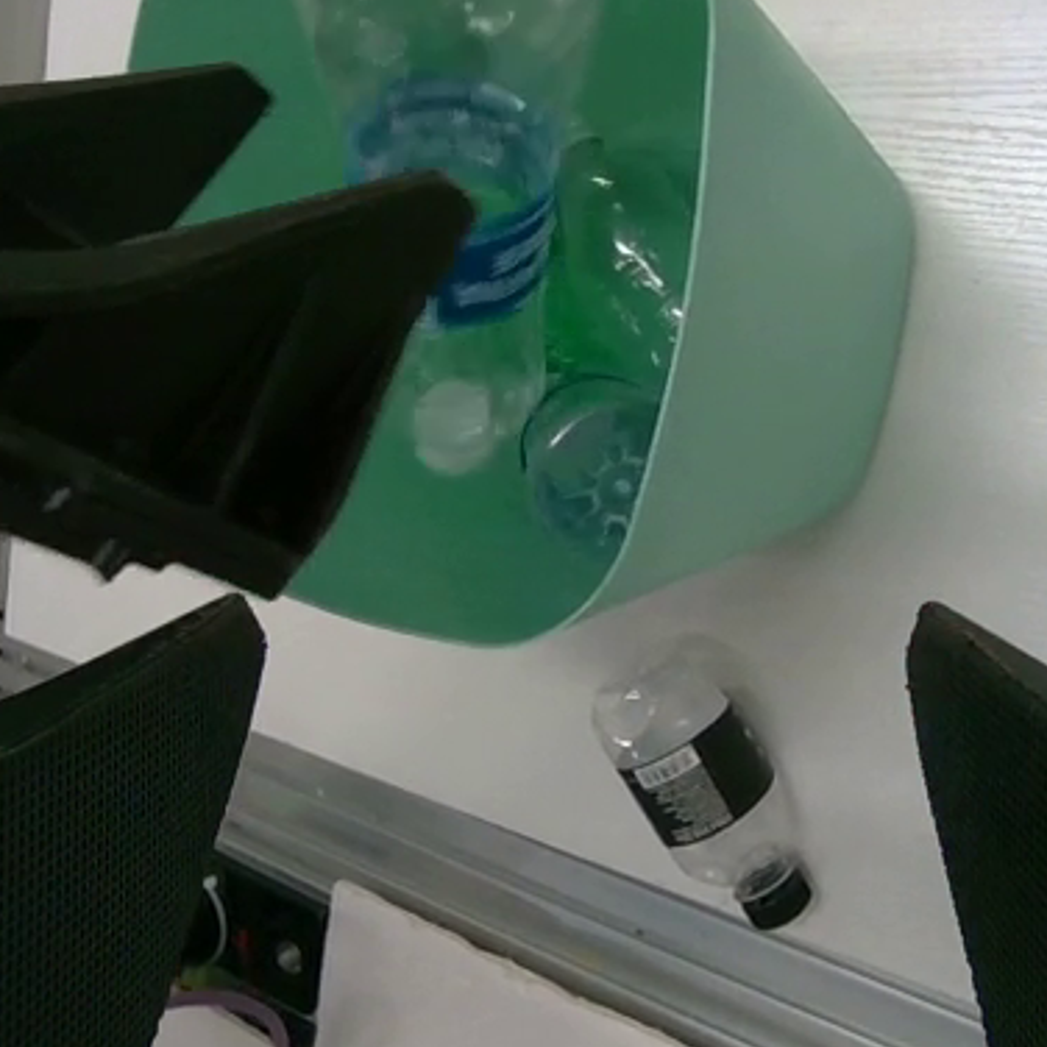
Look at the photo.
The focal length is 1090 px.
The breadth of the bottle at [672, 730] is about 59 mm.
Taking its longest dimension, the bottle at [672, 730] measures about 134 mm.
